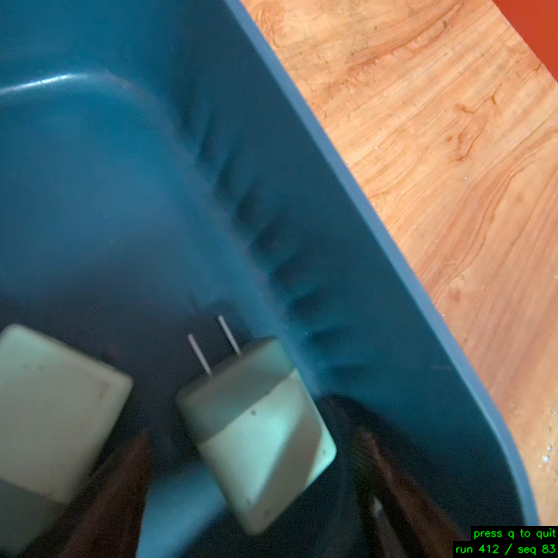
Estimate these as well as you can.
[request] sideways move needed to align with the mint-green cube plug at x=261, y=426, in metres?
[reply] About 0.004 meters right.
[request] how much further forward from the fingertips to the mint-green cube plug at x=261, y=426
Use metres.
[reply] Roughly 0.007 meters ahead of the tips.
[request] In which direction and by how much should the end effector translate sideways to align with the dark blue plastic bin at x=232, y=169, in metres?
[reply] 0.007 meters left to line up with the dark blue plastic bin at x=232, y=169.
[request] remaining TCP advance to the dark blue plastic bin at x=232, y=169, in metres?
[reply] Roughly 0.079 meters.
